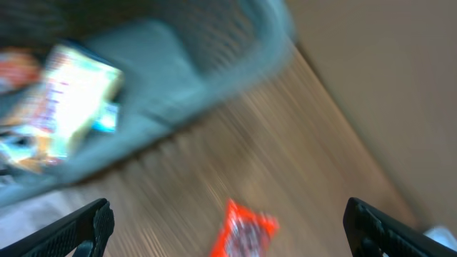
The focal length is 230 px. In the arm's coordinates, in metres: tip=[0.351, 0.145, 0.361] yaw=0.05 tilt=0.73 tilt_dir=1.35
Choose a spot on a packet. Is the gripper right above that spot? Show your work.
Packet: pixel (243, 230)
Spot straight below the gripper: (182, 190)
Error right in the image ≈ 0.124 m
Error up in the image ≈ -0.074 m
Image right, in the arm's axes = (cos(yaw), sin(yaw)) = (cos(0.05), sin(0.05)) = (0.999, 0.050)
Image up, in the arm's axes = (-sin(yaw), cos(yaw)) = (-0.050, 0.999)
Move = error right × image right + error up × image up = 0.124 × (0.999, 0.050) + (-0.074) × (-0.050, 0.999) = (0.128, -0.068) m
Goal = tip + move = (0.351, 0.145) + (0.128, -0.068) = (0.479, 0.077) m
Length of the move = √(0.128² + (-0.068)²) = 0.145 m
Lined up (within 0.02 m)? 0.145 ≥ 0.02, so no
